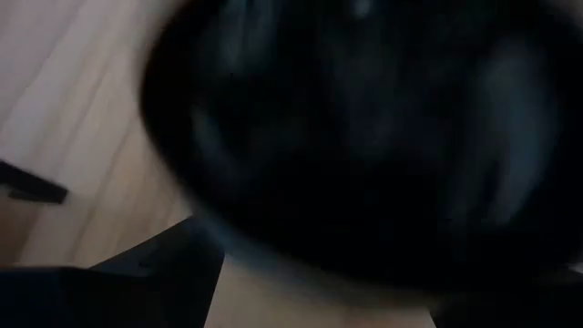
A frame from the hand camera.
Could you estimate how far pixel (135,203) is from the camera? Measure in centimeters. Approximately 19.1cm.
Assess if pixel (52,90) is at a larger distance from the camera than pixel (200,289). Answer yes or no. Yes.
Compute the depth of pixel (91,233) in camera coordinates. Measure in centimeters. Approximately 18.3cm.
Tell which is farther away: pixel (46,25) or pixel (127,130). Pixel (46,25).
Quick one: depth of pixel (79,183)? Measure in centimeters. Approximately 19.7cm.
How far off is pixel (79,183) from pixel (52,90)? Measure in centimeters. Approximately 8.9cm.
